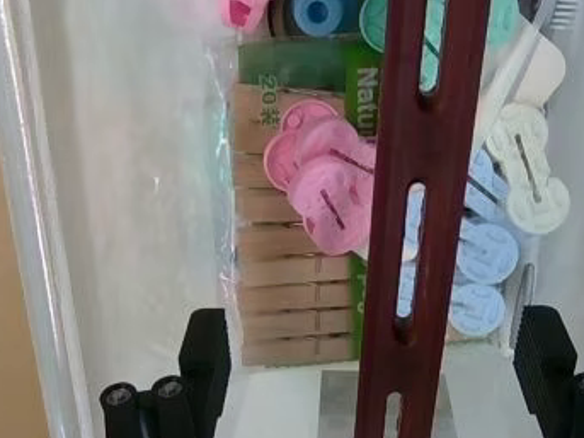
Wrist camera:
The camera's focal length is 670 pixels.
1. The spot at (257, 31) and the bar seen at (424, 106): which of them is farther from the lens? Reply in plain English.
Out of the spot at (257, 31) and the bar seen at (424, 106), the one further from the camera is the spot at (257, 31).
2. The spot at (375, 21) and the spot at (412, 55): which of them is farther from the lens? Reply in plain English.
Out of the spot at (375, 21) and the spot at (412, 55), the one further from the camera is the spot at (375, 21).
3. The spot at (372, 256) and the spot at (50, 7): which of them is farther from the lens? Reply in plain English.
Out of the spot at (372, 256) and the spot at (50, 7), the one further from the camera is the spot at (50, 7).
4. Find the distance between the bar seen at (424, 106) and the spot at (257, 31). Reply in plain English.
The bar seen at (424, 106) and the spot at (257, 31) are 16.5 centimeters apart.
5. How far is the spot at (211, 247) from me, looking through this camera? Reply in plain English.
The spot at (211, 247) has a depth from the camera of 32.1 centimeters.
